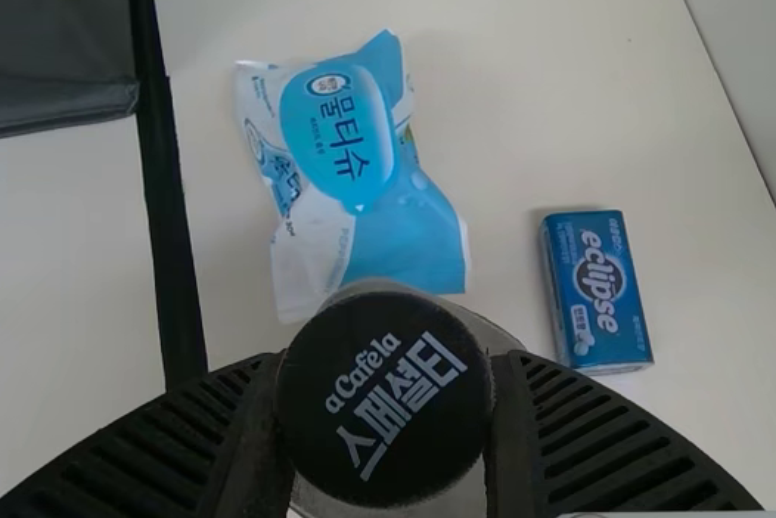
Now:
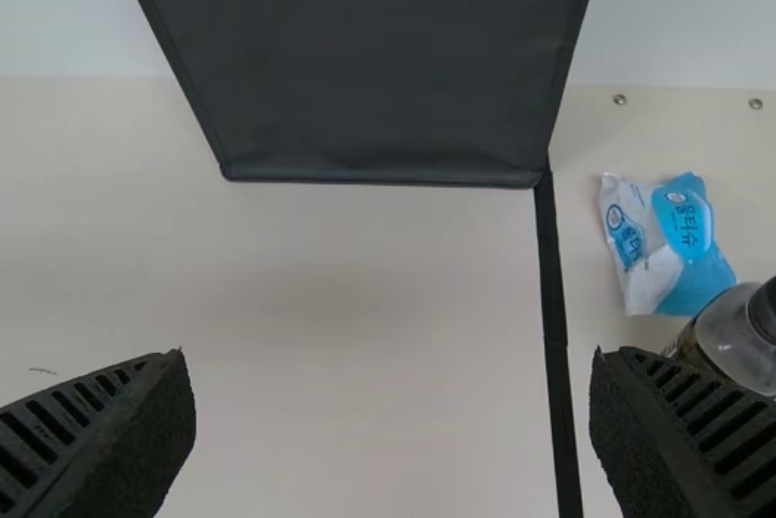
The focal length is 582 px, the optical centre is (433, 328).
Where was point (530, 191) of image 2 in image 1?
[130, 118]
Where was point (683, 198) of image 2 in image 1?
[341, 84]
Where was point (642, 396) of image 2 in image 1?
on the gripper
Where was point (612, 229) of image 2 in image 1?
[260, 162]
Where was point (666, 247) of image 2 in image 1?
[310, 188]
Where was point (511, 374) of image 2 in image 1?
hidden
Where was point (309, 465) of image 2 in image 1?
out of view
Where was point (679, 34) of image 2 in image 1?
out of view
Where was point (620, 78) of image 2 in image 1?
out of view
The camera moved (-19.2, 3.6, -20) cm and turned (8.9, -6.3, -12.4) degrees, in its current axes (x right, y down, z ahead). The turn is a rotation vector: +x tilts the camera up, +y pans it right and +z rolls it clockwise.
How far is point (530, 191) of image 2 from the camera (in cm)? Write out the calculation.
In image 1: (130, 118)
Lens distortion: small
With the camera's turn undone = (130, 118) rotated by (-8.9, 6.3, 12.4) degrees = (256, 174)
Parallax in x = 256 − 530 = -274 px
Pixels from centre = 256 − 433 = -177 px
Depth = (focal length × move right − pixels from centre × move ahead) / parallax = (582 × (-19.2) − (-177) × (-20)) / (-274) = (-11174.4 − 3540) / (-274) = -14714.4 / (-274) = 53.7 cm
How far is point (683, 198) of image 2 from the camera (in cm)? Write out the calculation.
In image 1: (341, 84)
Lens distortion: small
With the camera's turn undone = (341, 84) rotated by (-8.9, 6.3, 12.4) degrees = (450, 179)
Parallax in x = 450 − 683 = -233 px
Pixels from centre = 450 − 433 = 17 px
Depth = (focal length × move right − pixels from centre × move ahead) / parallax = (582 × (-19.2) − 17 × (-20)) / (-233) = (-11174.4 − (-340)) / (-233) = -10834.4 / (-233) = 46.5 cm
